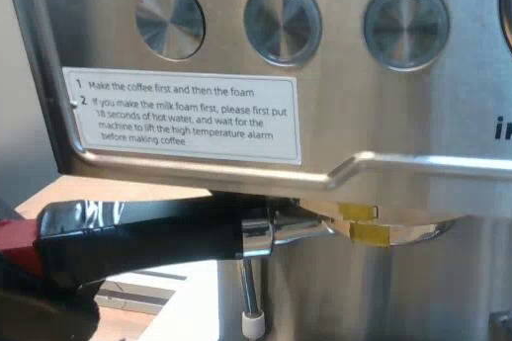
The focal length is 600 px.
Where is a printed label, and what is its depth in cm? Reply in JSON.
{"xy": [184, 115], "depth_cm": 17.1}
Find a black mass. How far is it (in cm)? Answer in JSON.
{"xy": [21, 313], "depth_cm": 21.9}
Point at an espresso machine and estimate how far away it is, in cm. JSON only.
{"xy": [446, 283], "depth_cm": 30.6}
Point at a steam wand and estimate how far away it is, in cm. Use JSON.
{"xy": [250, 294], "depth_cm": 33.5}
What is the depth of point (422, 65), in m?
0.146
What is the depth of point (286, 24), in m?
0.150
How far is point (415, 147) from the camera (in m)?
0.158
